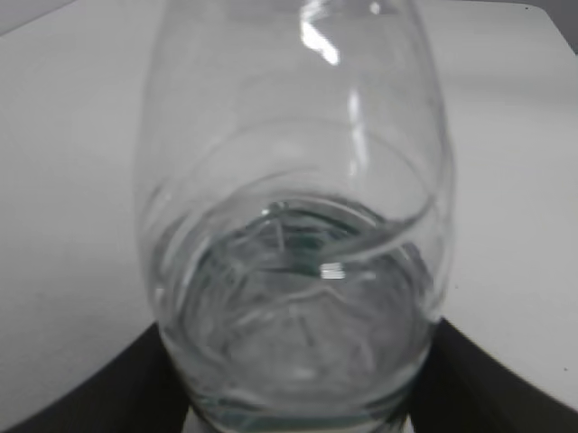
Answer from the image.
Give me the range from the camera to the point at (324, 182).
26.9 cm

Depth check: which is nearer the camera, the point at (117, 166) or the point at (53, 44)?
the point at (117, 166)

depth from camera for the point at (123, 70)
40.4 cm

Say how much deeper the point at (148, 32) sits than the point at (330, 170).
20.2 cm

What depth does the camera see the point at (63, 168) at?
28.7 cm

